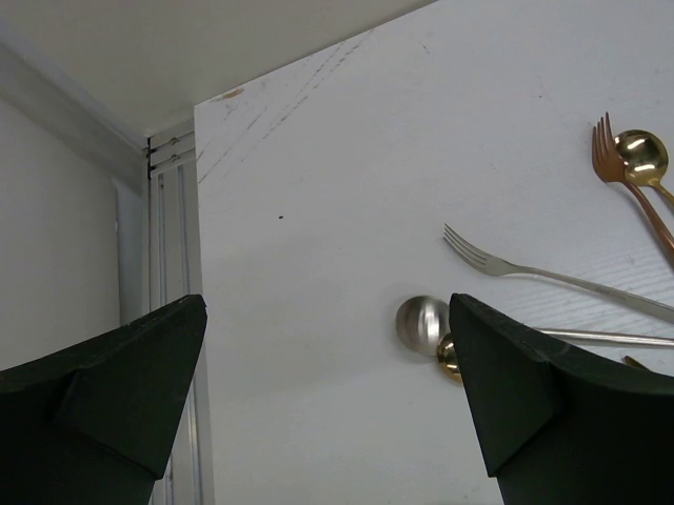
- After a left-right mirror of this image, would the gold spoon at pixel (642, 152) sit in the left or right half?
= left
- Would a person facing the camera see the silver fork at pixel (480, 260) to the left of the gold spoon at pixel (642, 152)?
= no
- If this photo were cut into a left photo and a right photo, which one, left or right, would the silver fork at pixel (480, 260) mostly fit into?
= right
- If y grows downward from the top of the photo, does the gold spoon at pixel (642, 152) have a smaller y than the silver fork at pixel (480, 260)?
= yes
